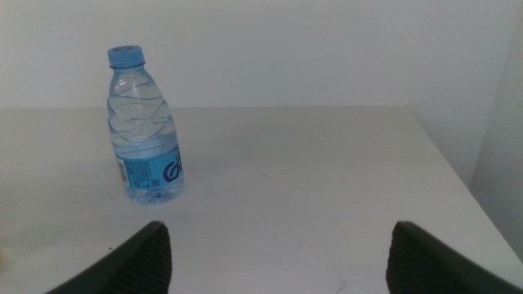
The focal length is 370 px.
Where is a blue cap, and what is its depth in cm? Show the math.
Position in the image: (126, 55)
Endpoints: (108, 59), (142, 54)
Size in pixels = √((142 − 108)² + (59 − 54)²) = 34 px
Real size ≈ 3.0 cm
Distance = focal length × real size / size in pixels = 370 × 3.0 / 34 = 32.6 cm
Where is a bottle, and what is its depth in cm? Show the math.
Position in the image: (144, 138)
Endpoints: (124, 46), (158, 203)
Size in pixels = √((158 − 124)² + (203 − 46)²) = 161 px
Real size ≈ 16.6 cm
Distance = focal length × real size / size in pixels = 370 × 16.6 / 161 = 38.1 cm
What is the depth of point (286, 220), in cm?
37.6
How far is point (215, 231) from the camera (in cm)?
36.4
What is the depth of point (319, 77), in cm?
62.3
